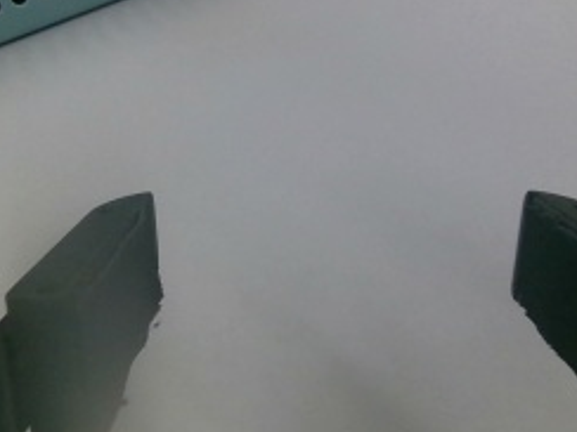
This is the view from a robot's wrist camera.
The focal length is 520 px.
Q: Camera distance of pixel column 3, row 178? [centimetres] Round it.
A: It's 22 centimetres away.
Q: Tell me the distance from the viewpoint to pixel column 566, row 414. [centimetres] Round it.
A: About 15 centimetres.
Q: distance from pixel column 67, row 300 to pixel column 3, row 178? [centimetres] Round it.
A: Estimated: 18 centimetres.
